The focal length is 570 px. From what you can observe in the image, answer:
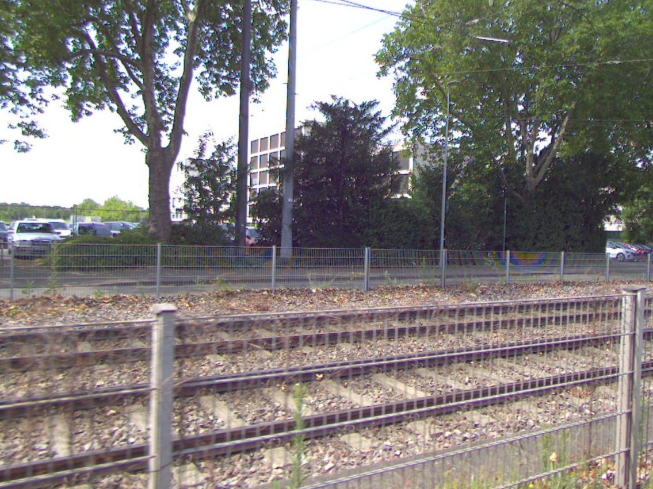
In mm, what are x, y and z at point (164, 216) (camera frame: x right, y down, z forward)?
(-6071, -1017, 21324)

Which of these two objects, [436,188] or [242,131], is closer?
[242,131]

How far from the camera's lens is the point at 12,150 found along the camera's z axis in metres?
19.0

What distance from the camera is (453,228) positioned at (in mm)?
28929

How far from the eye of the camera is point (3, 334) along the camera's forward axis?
8.16m

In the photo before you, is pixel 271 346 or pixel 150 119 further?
pixel 150 119

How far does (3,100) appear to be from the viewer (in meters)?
18.5

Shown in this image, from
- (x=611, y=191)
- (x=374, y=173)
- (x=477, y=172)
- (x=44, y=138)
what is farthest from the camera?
(x=611, y=191)

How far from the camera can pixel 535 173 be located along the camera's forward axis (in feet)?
103

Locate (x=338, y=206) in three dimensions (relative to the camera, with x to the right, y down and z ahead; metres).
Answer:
(0.51, -1.58, 24.72)

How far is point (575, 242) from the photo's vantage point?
3340 cm

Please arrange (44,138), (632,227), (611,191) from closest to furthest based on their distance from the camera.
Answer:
1. (44,138)
2. (611,191)
3. (632,227)

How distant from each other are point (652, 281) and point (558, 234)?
529 inches

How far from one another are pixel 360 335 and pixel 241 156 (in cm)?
1600

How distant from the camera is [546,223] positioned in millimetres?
32533

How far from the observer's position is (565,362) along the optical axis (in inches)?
292

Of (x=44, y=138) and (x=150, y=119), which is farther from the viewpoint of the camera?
(x=150, y=119)

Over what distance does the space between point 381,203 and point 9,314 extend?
18452 millimetres

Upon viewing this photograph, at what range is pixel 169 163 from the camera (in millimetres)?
21611

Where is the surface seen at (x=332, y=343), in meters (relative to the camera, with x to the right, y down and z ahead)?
(0.10, 1.39, 8.24)

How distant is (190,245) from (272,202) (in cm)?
442

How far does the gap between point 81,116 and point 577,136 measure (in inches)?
1193

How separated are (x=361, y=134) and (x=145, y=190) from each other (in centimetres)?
930
